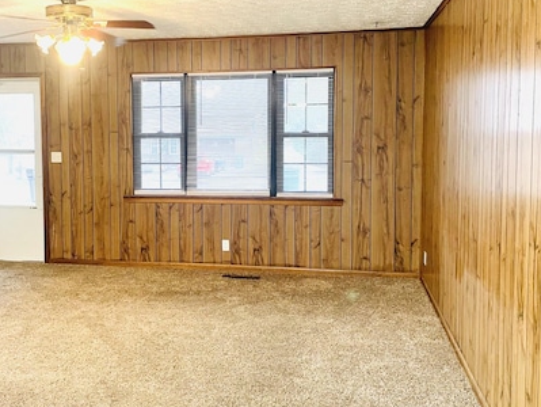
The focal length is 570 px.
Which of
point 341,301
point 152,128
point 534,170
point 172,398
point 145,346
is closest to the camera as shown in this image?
point 534,170

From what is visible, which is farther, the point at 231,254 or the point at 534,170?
the point at 231,254

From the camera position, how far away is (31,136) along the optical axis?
610 centimetres

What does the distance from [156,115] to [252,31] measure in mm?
1365

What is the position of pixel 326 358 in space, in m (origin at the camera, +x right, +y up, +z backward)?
(0.35, -1.00, -3.76)

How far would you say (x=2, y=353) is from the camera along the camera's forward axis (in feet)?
12.0

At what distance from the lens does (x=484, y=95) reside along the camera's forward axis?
123 inches

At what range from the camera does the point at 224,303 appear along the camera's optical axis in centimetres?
489

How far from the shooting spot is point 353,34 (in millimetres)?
5623

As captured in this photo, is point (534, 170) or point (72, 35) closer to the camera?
point (534, 170)

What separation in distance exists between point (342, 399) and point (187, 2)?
293 centimetres

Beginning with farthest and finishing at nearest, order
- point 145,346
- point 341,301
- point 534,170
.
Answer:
point 341,301
point 145,346
point 534,170

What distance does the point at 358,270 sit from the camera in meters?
5.88

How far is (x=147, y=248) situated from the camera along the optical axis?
6099mm

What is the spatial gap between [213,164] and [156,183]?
0.67 meters

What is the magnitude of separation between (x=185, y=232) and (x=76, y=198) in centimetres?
129

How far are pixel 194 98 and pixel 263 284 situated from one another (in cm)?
206

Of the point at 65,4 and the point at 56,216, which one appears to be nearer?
the point at 65,4

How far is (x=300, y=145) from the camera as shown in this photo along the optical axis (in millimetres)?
5851

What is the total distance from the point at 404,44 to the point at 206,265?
299 cm

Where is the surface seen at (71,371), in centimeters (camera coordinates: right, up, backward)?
(-123, -103, -343)

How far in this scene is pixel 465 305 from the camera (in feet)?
11.9

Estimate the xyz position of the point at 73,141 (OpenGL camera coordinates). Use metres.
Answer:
(-2.17, 0.68, -6.03)
